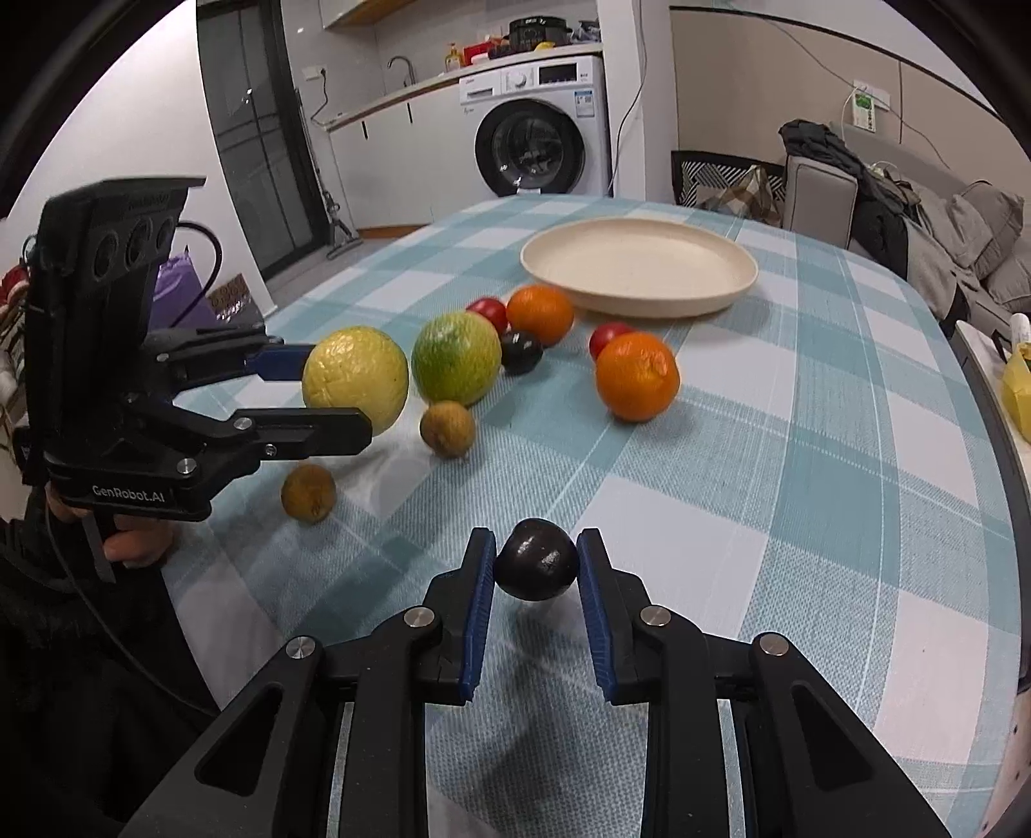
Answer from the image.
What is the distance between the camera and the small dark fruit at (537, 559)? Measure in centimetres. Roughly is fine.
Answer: 11 centimetres
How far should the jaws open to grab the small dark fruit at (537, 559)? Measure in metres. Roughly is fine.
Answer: 0.02 metres
